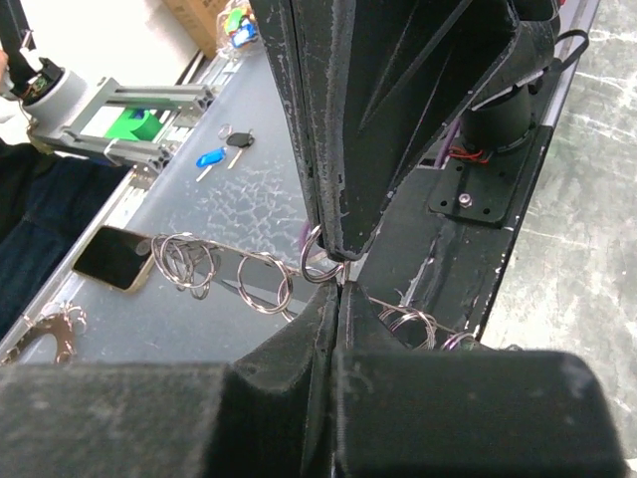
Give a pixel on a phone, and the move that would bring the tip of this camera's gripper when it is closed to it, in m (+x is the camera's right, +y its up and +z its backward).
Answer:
[113, 257], offset (-0.269, -0.005, -0.429)

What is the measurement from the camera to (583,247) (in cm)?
31.3

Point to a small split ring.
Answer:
[319, 266]

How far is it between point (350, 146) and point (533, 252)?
11.01 inches

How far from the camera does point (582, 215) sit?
32.6 centimetres

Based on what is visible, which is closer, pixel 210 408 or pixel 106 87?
pixel 210 408

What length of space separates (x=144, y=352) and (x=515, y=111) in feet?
1.421

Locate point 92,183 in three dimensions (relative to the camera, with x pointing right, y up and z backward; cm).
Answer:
(-45.2, 11.1, -91.2)

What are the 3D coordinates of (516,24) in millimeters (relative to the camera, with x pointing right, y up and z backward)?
(54, 58, -111)

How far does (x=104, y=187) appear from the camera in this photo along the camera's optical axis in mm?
895

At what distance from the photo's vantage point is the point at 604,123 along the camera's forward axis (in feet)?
1.170

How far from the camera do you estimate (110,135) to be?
2.538ft

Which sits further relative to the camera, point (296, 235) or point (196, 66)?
point (196, 66)

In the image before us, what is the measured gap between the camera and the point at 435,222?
1.258 feet

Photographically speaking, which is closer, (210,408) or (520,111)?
(210,408)

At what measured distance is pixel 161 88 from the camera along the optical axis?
0.755 meters

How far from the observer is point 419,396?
0.031 metres

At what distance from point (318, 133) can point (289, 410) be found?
7.3 cm

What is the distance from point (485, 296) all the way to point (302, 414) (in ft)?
1.021
